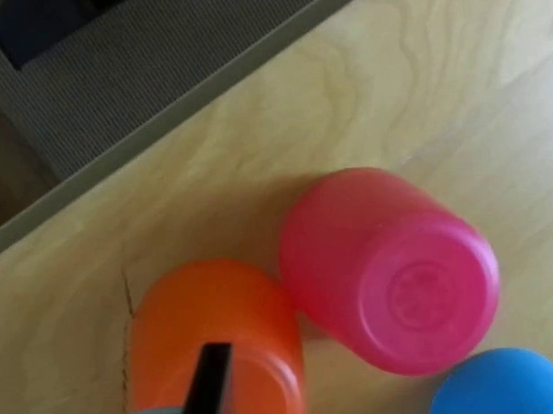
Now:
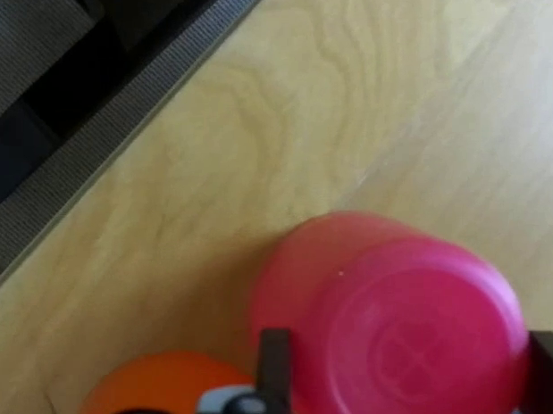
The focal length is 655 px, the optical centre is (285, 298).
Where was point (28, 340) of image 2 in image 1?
[117, 226]
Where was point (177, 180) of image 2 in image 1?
[263, 125]
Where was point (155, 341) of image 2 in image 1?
[217, 249]
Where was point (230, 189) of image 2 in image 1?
[303, 142]
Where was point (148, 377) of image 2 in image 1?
[213, 278]
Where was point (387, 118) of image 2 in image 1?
[439, 113]
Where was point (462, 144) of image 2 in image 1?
[491, 148]
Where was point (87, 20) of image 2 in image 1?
out of view
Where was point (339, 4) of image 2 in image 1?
[426, 12]
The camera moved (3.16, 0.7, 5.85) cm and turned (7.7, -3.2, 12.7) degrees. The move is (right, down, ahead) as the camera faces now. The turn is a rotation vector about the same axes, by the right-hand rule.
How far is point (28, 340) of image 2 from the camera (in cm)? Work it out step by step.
Same point in image 1: (117, 226)
Lens distortion: small
With the camera's turn undone = (117, 226) rotated by (-7.7, 3.2, -12.7) degrees = (154, 348)
Parallax in x = 154 - 28 = 126 px
Pixels from centre = 154 - 285 = -131 px
Depth = (focal length * move right - pixels from centre * move ahead) / parallax = (655 * 3.16 - (-131) * 5.85) / 126 = (2069.8 - (-766.35)) / 126 = 2836.15 / 126 = 22.5 cm
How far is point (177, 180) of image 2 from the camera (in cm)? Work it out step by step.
Same point in image 1: (263, 125)
Lens distortion: small
With the camera's turn undone = (263, 125) rotated by (-7.7, 3.2, -12.7) degrees = (273, 221)
Parallax in x = 273 - 177 = 96 px
Pixels from centre = 273 - 285 = -12 px
Depth = (focal length * move right - pixels from centre * move ahead) / parallax = (655 * 3.16 - (-12) * 5.85) / 96 = (2069.8 - (-70.2)) / 96 = 2140 / 96 = 22.3 cm
